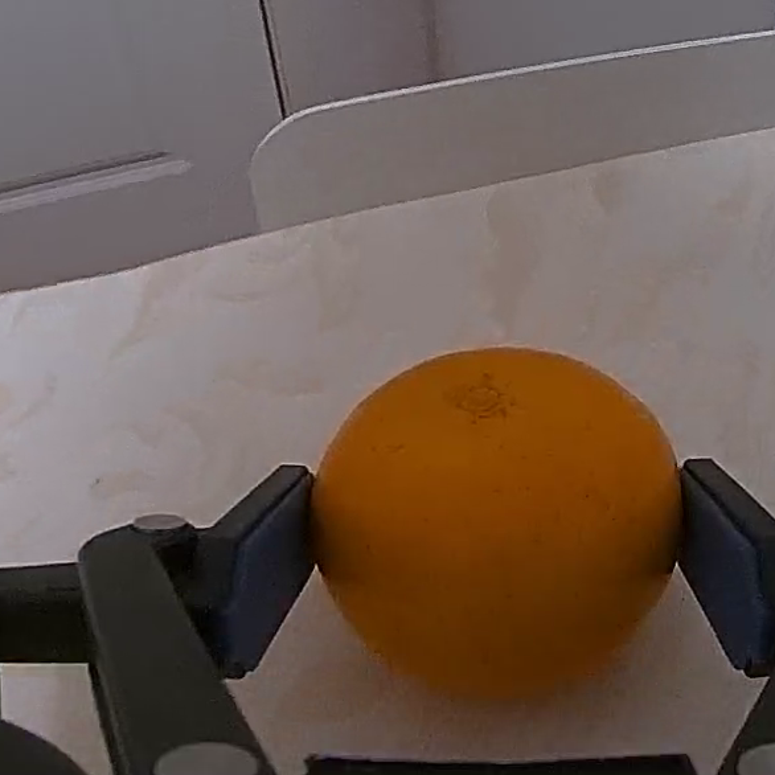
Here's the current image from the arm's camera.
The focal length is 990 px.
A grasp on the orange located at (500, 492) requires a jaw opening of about 50 millimeters.
